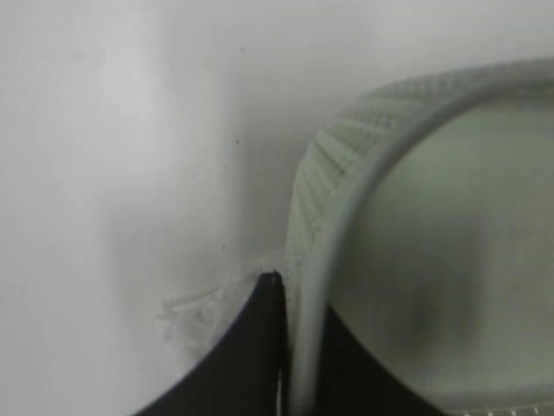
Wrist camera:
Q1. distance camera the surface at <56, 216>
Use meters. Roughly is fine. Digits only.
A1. 0.17

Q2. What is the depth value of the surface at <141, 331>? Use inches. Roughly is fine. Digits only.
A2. 7

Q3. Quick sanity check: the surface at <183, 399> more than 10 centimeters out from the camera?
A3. no

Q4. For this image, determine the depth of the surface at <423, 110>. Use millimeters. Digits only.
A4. 168

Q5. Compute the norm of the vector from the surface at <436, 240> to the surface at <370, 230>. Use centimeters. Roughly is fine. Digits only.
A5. 3

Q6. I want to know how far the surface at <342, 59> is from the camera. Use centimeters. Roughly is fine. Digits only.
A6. 17

